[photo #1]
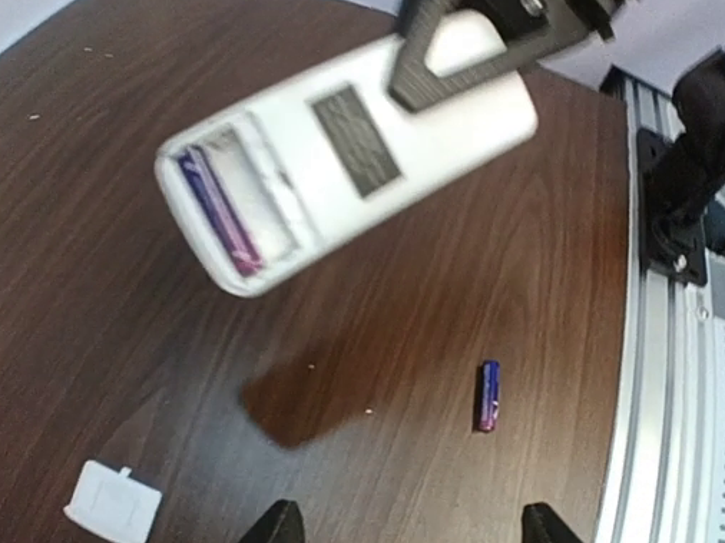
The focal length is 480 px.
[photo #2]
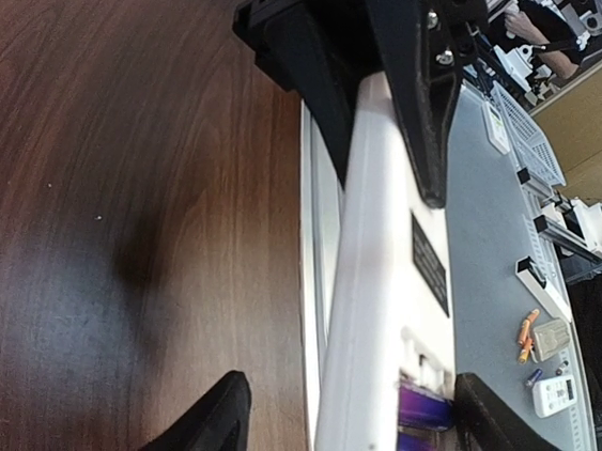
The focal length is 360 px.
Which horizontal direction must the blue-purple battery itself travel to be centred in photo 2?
left
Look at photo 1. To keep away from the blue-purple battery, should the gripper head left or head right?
left
